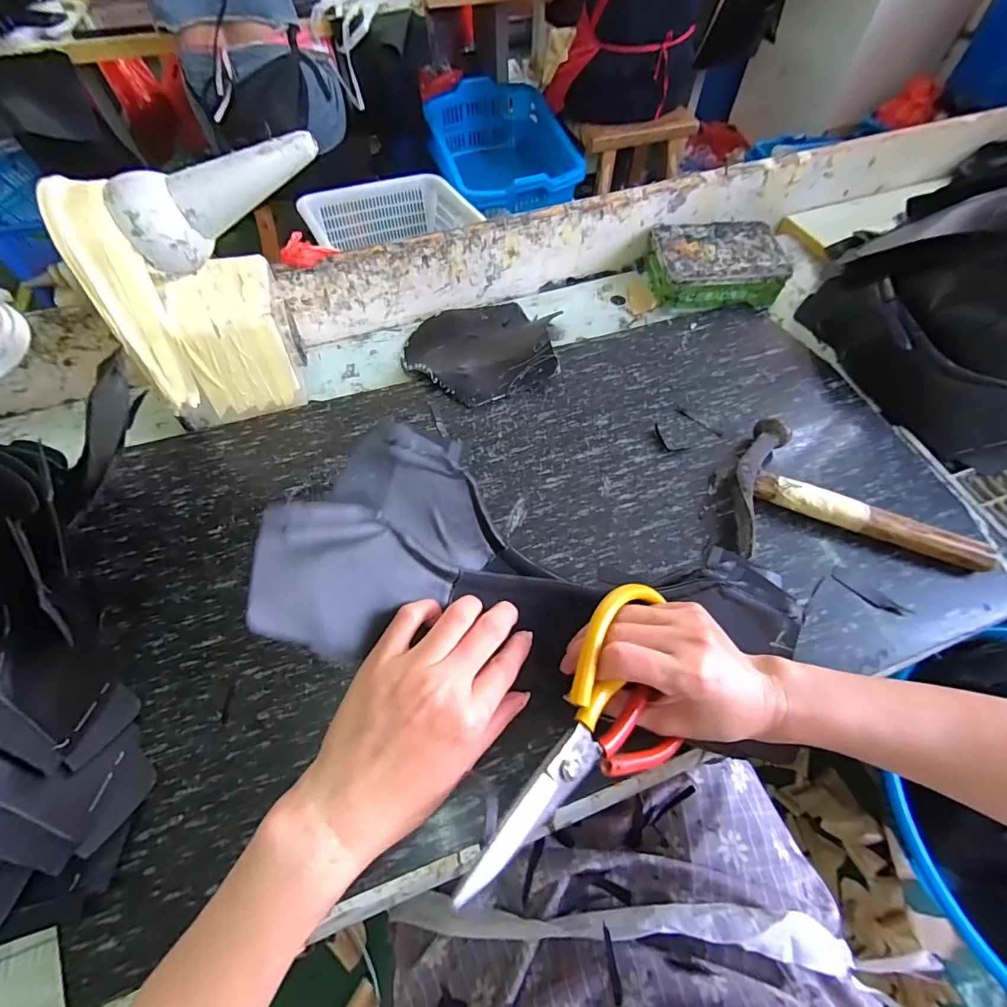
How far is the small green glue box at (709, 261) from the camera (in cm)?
58.9
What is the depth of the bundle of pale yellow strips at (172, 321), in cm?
41.8
